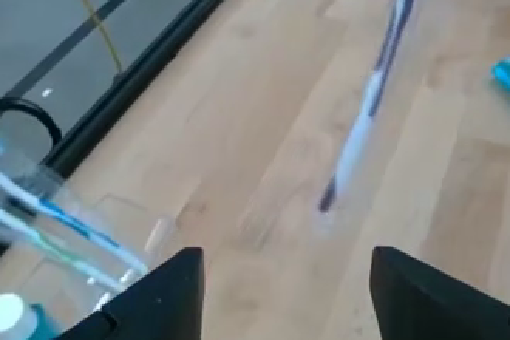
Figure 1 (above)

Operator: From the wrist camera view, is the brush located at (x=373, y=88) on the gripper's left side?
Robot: No.
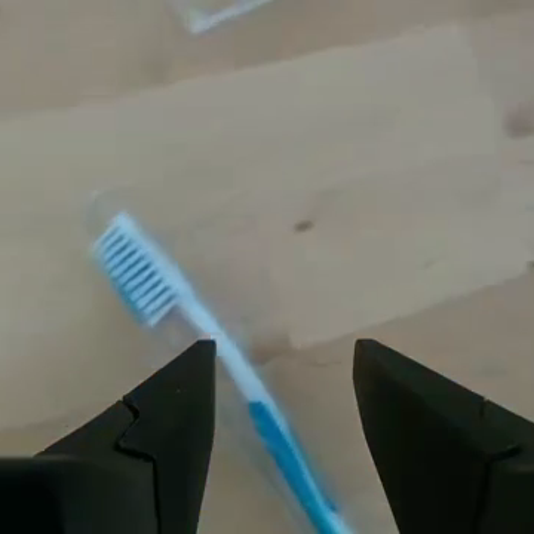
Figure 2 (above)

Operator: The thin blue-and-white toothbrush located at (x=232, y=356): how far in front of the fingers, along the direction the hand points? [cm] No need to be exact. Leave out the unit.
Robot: 3
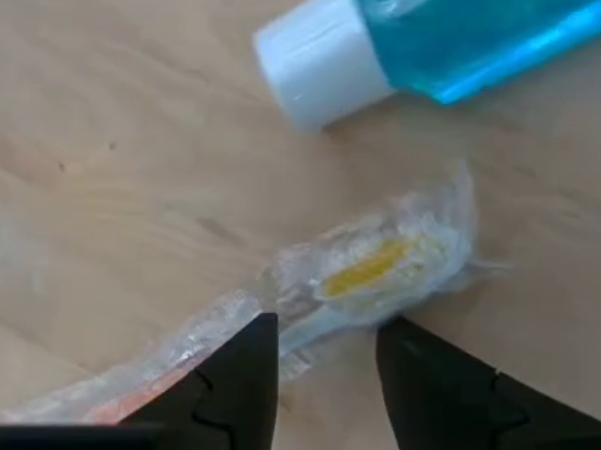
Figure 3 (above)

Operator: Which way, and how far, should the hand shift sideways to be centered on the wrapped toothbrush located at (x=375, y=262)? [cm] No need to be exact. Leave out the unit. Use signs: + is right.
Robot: 1
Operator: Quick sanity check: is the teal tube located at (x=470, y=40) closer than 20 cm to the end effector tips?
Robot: Yes.
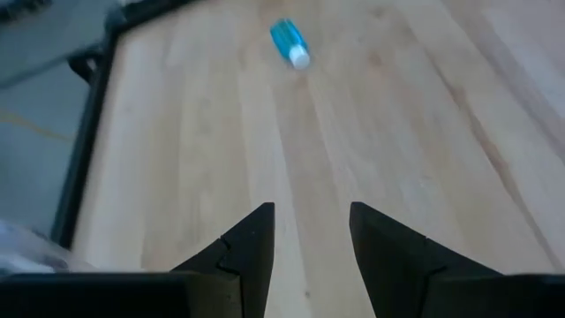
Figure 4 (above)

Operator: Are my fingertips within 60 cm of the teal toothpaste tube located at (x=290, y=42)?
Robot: Yes.
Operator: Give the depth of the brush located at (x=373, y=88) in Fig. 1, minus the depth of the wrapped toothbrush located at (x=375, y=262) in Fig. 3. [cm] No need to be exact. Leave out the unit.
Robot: 37
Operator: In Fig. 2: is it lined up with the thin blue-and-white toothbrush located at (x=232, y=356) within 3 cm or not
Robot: Yes.
